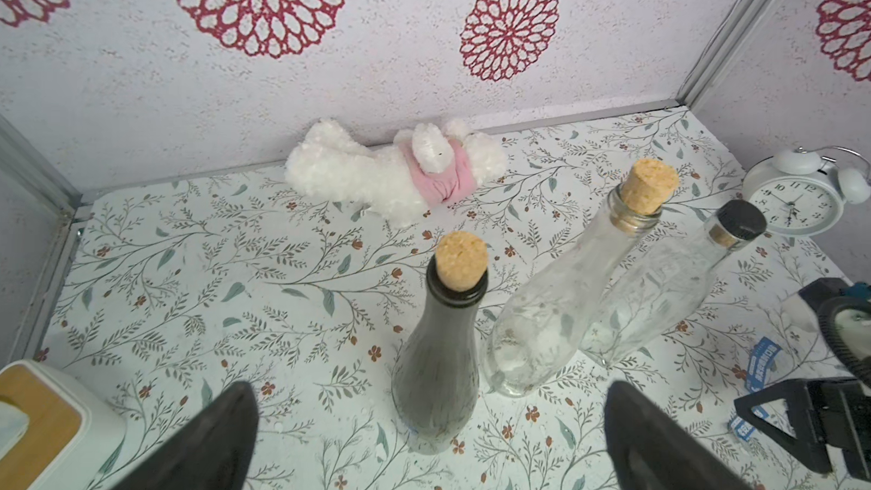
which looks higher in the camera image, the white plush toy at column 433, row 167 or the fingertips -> the white plush toy at column 433, row 167
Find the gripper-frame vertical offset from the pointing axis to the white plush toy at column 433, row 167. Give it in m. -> down by 0.10
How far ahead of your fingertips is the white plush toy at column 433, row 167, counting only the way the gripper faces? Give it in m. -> 0.36
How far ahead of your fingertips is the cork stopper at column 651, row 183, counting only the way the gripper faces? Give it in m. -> 0.10
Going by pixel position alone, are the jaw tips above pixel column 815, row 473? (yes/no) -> yes
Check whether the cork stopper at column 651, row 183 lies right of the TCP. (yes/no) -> yes
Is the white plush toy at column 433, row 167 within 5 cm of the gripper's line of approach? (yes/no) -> no
